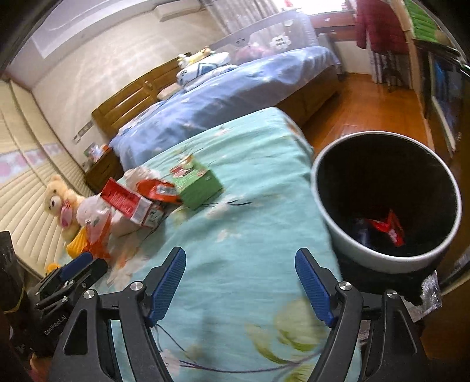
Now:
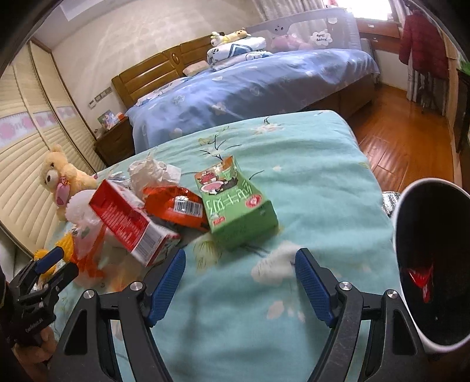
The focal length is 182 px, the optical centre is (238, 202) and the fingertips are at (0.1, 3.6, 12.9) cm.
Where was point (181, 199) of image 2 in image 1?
[162, 186]
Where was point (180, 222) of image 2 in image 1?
[161, 199]
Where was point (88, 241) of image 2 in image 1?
[99, 228]
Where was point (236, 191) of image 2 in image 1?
[194, 171]
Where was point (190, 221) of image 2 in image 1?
[168, 198]
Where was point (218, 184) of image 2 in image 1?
[183, 172]
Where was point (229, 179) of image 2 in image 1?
[190, 167]
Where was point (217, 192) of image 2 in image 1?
[182, 175]
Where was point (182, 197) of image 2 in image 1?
[162, 185]
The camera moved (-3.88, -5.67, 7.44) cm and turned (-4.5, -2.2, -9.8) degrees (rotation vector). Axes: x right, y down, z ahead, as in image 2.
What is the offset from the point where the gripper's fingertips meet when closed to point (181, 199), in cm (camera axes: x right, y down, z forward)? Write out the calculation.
In image 1: (162, 186)
Lens distortion: too large to triangulate
Depth ≈ 16.9 cm
Right of the camera = (x - centre x) × depth / focal length = (181 - 238) × 16.9 / 182 = -5.3 cm
Down from the camera = (y - centre y) × depth / focal length = (199 - 202) × 16.9 / 182 = -0.3 cm
From the fingertips = (right, down, depth) - fingertips = (-5.3, -0.3, 16.9) - (0.1, 3.6, 12.9) = (-5.4, -3.9, 4.0) cm
Is that point where the fingertips would close? no
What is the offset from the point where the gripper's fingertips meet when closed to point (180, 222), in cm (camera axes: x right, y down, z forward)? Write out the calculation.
In image 1: (161, 199)
Lens distortion: small
With the camera's turn undone = (161, 199) rotated by (4.5, 2.2, 9.8) degrees = (171, 172)
Shift in y = 172 - 222 = -50 px
Pixels from centre = 172 - 202 = -30 px
Depth = (focal length × move down - pixels from centre × move ahead) / shift = (182 × (-5.67) - (-30) × 7.44) / (-50) = (-1031.94 - (-223.2)) / (-50) = -808.74 / (-50) = 16.2 cm
Right of the camera ≈ -5.4 cm
Down from the camera ≈ 1.9 cm
From the fingertips = (right, down, depth) - fingertips = (-5.4, 1.9, 16.2) - (0.1, 3.6, 12.9) = (-5.5, -1.7, 3.3) cm
Is that point where the fingertips would close? no
